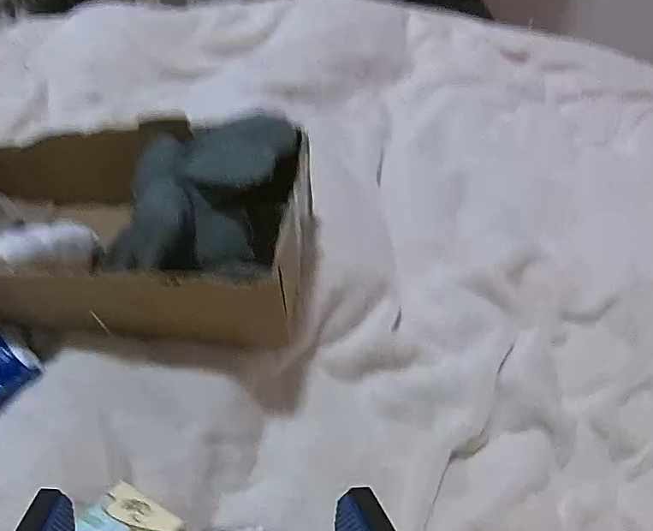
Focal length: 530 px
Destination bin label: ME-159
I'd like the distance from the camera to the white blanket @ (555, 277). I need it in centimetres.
The white blanket @ (555, 277) appears at a camera distance of 38.7 cm.
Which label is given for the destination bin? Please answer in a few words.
The label is ME-159.
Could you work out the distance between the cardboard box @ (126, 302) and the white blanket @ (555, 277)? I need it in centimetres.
The white blanket @ (555, 277) lies at a distance from the cardboard box @ (126, 302) of about 31.1 cm.
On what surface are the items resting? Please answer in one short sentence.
The items are resting on a rumpled white blanket.
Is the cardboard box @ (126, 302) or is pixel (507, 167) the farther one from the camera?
Of the cardboard box @ (126, 302) and pixel (507, 167), the more remote from the camera is pixel (507, 167).
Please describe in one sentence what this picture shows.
The picture shows an open cardboard box holding a dark grey cloth-like item and a white item, resting on a rumpled white blanket with a few other items partly visible nearby.
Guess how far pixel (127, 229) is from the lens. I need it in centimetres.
Relative to the camera, pixel (127, 229) sits at a depth of 31.4 cm.
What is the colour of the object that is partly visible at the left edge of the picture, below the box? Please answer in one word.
Blue
